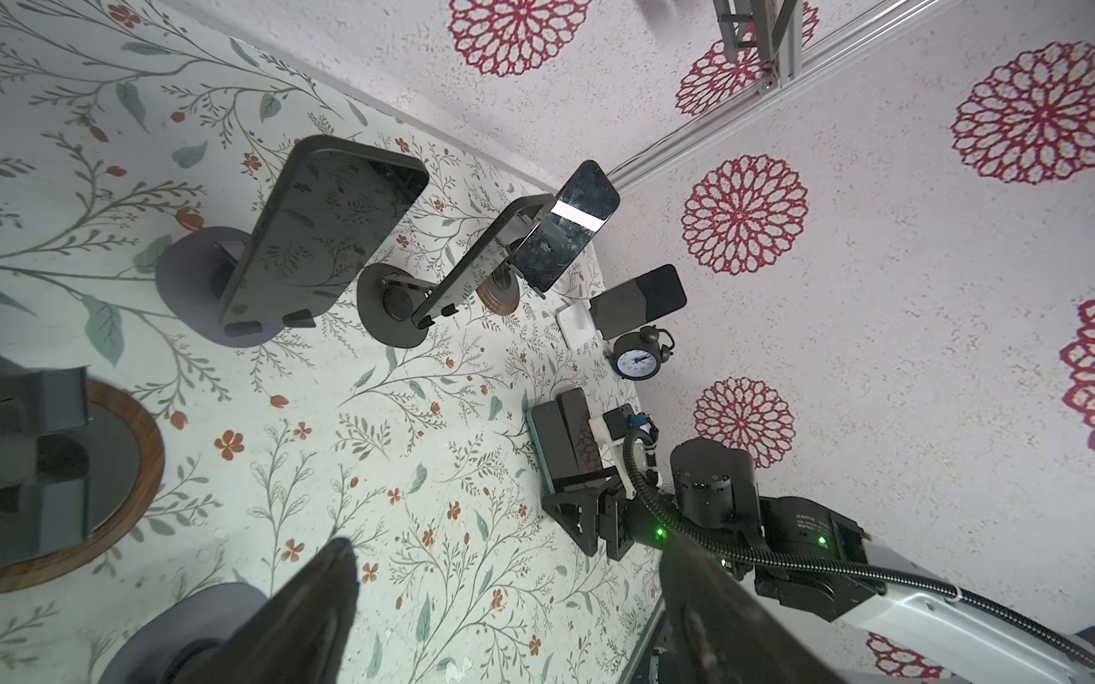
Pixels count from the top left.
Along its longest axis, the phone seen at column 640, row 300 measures 15 centimetres.
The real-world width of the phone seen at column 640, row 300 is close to 7 centimetres.
